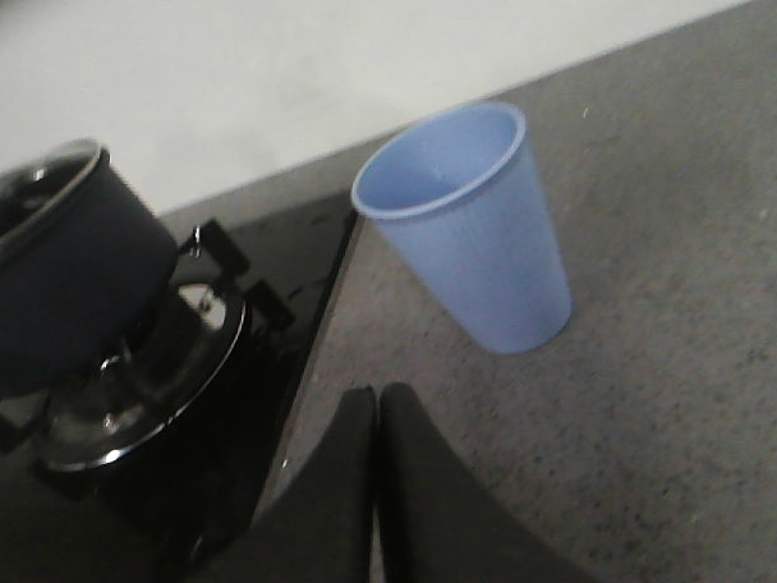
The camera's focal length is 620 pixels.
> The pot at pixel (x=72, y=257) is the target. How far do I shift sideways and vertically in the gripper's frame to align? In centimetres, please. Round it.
The alignment correction needed for the pot at pixel (x=72, y=257) in the gripper's frame is 17 centimetres left and 5 centimetres down.
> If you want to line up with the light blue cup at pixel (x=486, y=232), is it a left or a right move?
Aligning the TCP with the light blue cup at pixel (x=486, y=232) requires a shift to the right.
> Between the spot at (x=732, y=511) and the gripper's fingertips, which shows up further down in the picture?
In the picture, the spot at (x=732, y=511) appears further down.
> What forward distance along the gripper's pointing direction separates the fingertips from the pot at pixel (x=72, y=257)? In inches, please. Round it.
The approach-axis offset between the TCP and the pot at pixel (x=72, y=257) is 9 inches.
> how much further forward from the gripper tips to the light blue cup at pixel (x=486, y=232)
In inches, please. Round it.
Moving straight along its axis, the tool tip reaches the level of the light blue cup at pixel (x=486, y=232) after 6 inches.
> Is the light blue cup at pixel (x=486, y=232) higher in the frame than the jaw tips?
Yes.
